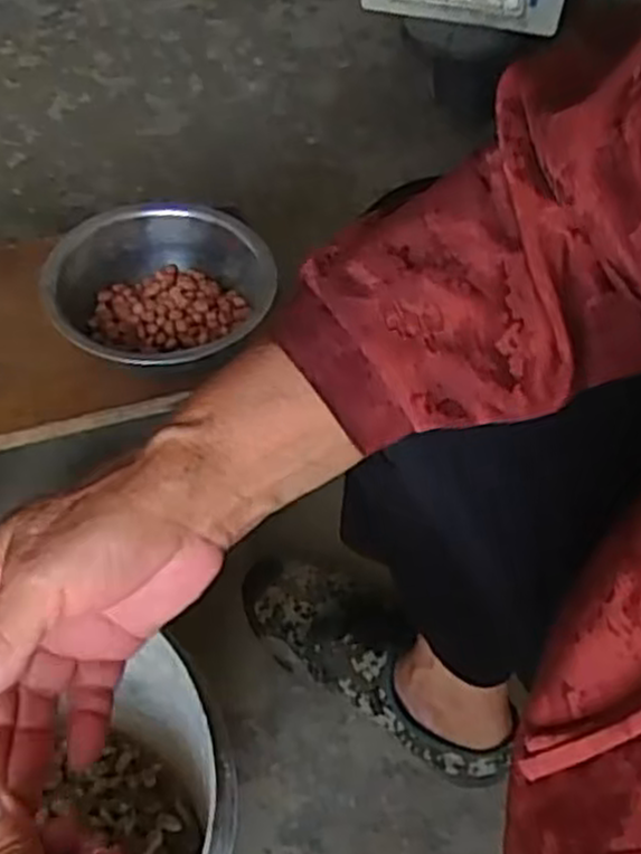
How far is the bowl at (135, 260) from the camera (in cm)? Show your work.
Endpoints: (40, 285), (277, 285)
Actual span ≈ 17.8 cm
Apparent span = 277 - 40 = 237 px
Focal length ≈ 870 px
Distance from the camera = focal length * actual span / apparent span = 870 * 17.8 / 237 = 65.3 cm
